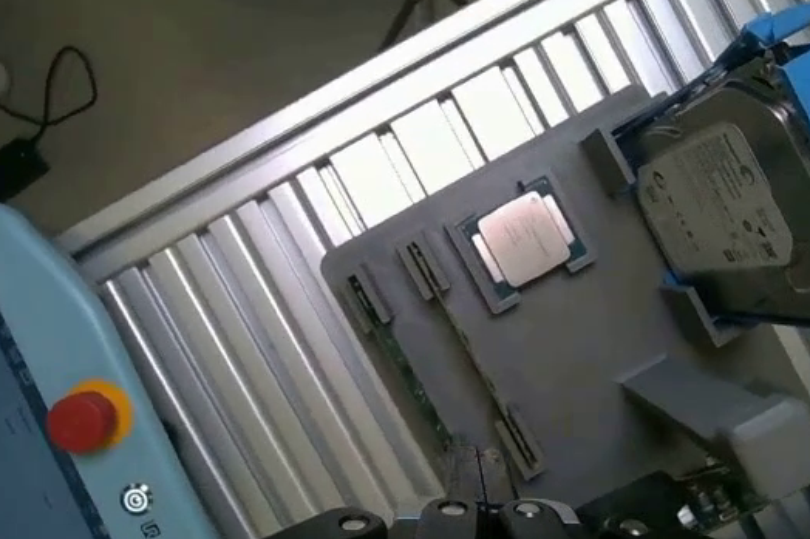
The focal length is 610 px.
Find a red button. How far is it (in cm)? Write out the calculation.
Location: (82, 420)
Edges: (81, 393), (81, 453)
Apparent span = 453 - 393 = 60 px
Physical span ≈ 3.0 cm
Depth = focal length · physical span / apparent span = 610 · 3.0 / 60 = 30.5 cm
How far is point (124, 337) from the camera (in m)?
0.355
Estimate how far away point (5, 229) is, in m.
0.313
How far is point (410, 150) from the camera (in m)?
0.349
